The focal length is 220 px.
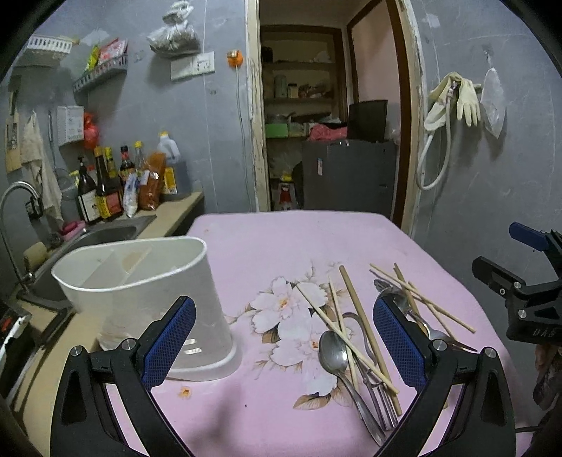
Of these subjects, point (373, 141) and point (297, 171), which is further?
point (297, 171)

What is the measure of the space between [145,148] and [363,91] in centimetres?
168.3

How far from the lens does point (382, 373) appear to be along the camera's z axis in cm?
16.7

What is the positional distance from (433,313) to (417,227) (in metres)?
0.902

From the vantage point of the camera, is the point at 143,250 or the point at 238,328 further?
the point at 238,328

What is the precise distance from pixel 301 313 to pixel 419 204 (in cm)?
94.3

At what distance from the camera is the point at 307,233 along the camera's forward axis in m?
0.422

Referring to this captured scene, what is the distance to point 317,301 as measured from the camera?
10.46 inches

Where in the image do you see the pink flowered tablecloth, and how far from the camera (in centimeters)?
[281, 246], 38.8 centimeters

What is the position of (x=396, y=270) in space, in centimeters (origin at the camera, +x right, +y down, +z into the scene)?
(18.0, 5.3, 30.5)

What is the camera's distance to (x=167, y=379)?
164 millimetres

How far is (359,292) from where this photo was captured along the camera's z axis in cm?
27.8

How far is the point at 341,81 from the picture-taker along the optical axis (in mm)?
1592

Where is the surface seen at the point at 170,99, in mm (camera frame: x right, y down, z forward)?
(-421, -517, 606)

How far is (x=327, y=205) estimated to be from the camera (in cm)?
126.7

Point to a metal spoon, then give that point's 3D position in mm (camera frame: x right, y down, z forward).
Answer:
(333, 351), at (51, 114, 190)

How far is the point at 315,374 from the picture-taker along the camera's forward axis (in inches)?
6.82

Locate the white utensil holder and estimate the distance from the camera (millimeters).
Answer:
(148, 302), 123 millimeters

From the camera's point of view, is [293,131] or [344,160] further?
[293,131]

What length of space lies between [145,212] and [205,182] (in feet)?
0.856
